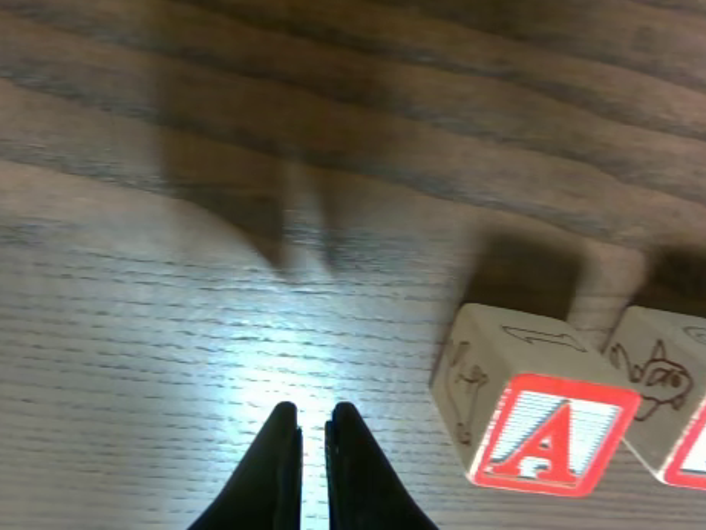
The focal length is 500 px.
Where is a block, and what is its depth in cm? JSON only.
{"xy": [536, 402], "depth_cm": 9.9}
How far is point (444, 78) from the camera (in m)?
0.104
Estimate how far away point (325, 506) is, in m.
0.146
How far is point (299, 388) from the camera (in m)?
0.130
